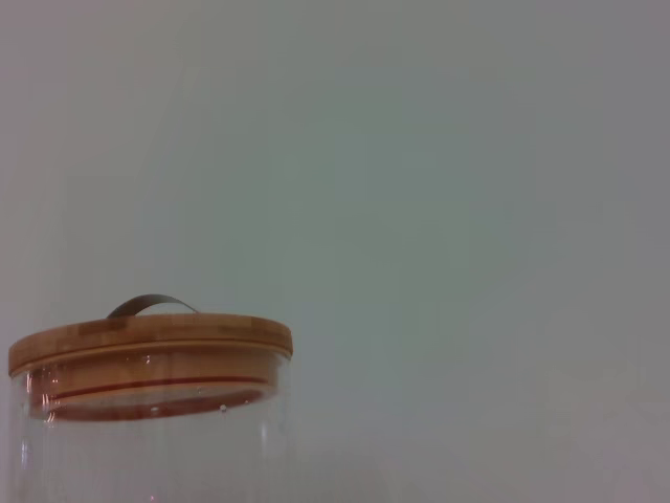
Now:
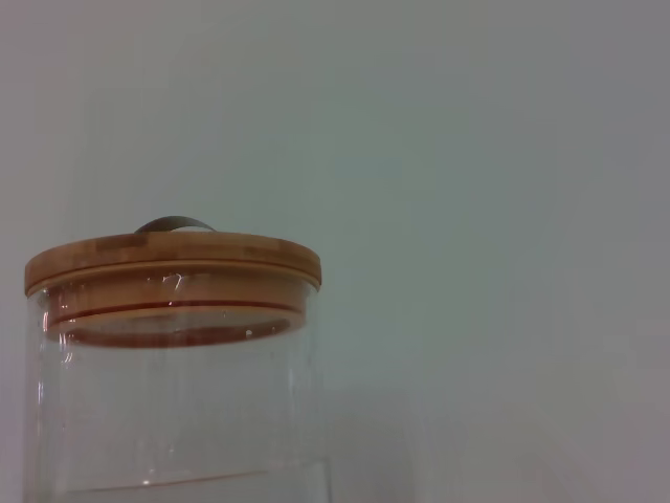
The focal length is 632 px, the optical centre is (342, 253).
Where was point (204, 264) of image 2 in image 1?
[180, 344]
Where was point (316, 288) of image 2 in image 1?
[288, 358]
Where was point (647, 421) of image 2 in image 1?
[605, 474]
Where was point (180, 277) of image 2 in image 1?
[157, 357]
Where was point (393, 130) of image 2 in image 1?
[359, 200]
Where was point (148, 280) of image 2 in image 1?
[127, 360]
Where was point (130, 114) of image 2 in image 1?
[109, 188]
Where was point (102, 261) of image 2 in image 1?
[84, 344]
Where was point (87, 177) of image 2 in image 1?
[67, 249]
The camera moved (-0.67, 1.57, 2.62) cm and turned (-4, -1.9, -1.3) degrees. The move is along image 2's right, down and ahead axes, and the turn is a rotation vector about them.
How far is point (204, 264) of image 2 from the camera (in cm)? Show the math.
Same point in image 1: (180, 344)
Lens distortion: small
Corrected for the turn = (180, 344) rotated by (4, 1.9, 1.3) degrees = (202, 295)
Parallax in y = 295 − 264 = 31 px
Pixels from centre = 295 − 253 = 42 px
Depth = (focal length × move down − pixels from centre × move ahead) / parallax = (632 × 1.57 − 42 × 2.62) / 31 = (992.24 − 110.04) / 31 = 882.2 / 31 = 28.5 cm
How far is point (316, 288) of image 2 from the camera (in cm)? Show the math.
Same point in image 1: (288, 358)
Lens distortion: small
Corrected for the turn = (288, 358) rotated by (4, 1.9, 1.3) degrees = (308, 312)
Parallax in y = 312 − 288 = 24 px
Pixels from centre = 312 − 253 = 59 px
Depth = (focal length × move down − pixels from centre × move ahead) / parallax = (632 × 1.57 − 59 × 2.62) / 24 = (992.24 − 154.58) / 24 = 837.66 / 24 = 34.9 cm
